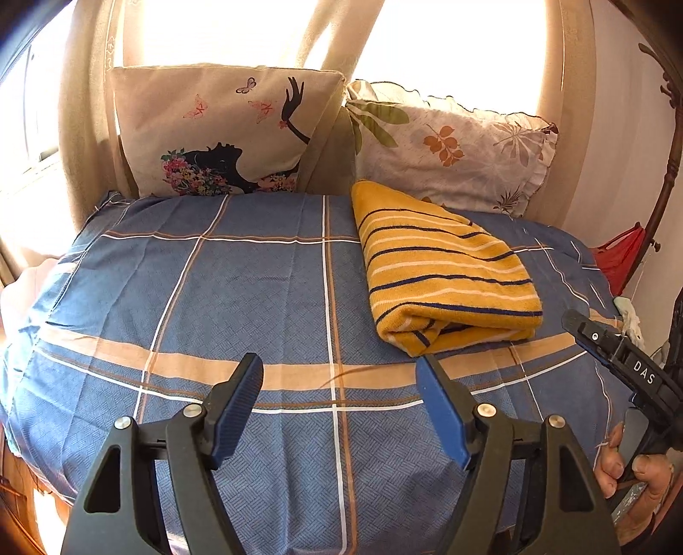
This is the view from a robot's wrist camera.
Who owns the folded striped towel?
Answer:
I can't tell from the photo who owns it.
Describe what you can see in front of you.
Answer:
A folded yellow striped cloth lies on a bed with a blue plaid cover, with two patterned pillows by the curtained windows behind it and a hand holding a black device at the right.
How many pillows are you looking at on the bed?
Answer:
There are two pillows.
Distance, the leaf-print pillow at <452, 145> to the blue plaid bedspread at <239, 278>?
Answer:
approx 419 millimetres
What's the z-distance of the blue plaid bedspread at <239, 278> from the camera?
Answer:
Approximately 296 millimetres.
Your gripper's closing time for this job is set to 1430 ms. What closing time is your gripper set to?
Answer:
1430 ms
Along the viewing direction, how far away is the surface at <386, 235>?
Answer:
297 millimetres, roughly.
